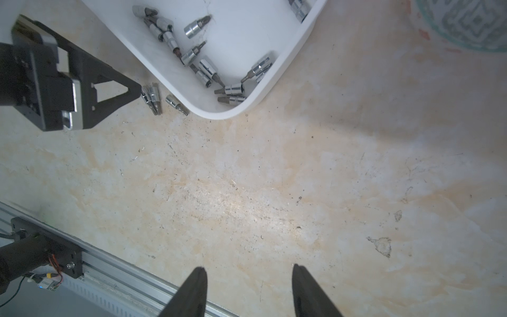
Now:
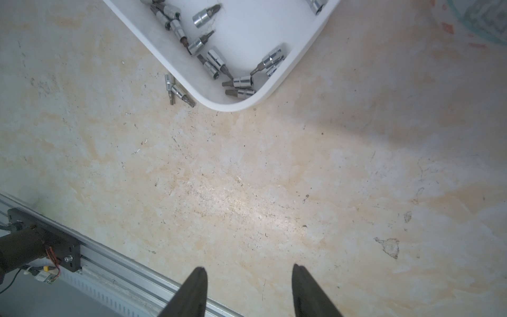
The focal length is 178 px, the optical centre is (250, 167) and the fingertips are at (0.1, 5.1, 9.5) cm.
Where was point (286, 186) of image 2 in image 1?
[279, 189]
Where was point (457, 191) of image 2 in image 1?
[445, 190]
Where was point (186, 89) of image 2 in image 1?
[178, 100]
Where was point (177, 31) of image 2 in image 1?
[169, 43]
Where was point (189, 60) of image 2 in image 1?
[182, 70]
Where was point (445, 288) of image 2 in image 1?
[437, 285]
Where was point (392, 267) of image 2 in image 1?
[385, 265]
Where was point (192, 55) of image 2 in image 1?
[185, 65]
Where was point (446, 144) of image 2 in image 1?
[432, 144]
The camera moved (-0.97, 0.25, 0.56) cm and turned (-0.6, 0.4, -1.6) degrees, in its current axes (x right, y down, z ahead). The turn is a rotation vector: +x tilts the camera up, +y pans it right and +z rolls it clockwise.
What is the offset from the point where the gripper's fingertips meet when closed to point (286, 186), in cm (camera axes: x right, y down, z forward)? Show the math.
Same point in image 1: (279, 189)
Lens distortion: small
Without the rotation = (279, 189) rotated by (0.6, -0.4, 1.6) degrees = (277, 188)
Parallax in x = 277 − 286 = -9 px, too small to triangulate
Estimated depth ≈ 21.9 cm
Right of the camera ≈ 4.5 cm
Down from the camera ≈ 2.2 cm
Offset = (right, down, depth) − fingertips = (4.5, 2.2, 21.9) − (0.1, 5.1, 9.5) = (4.4, -2.9, 12.4) cm
Between the fingers? no
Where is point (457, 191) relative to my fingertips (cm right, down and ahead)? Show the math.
Same point in image 1: (445, 190)
Lens distortion: small
Without the rotation = (445, 190) rotated by (0.6, -0.4, 1.6) degrees = (441, 193)
Parallax in x = 441 − 457 = -16 px
Pixels from centre = 441 − 250 = 191 px
Depth = (focal length × move right − pixels from centre × move ahead) / parallax = (178 × (-0.97) − 191 × 0.56) / (-16) = (-172.66 − 106.96) / (-16) = -279.62 / (-16) = 17.5 cm
Right of the camera ≈ 20.5 cm
Down from the camera ≈ 2.2 cm
Offset = (right, down, depth) − fingertips = (20.5, 2.2, 17.5) − (0.1, 5.1, 9.5) = (20.4, -2.9, 8.0) cm
Between the fingers? no
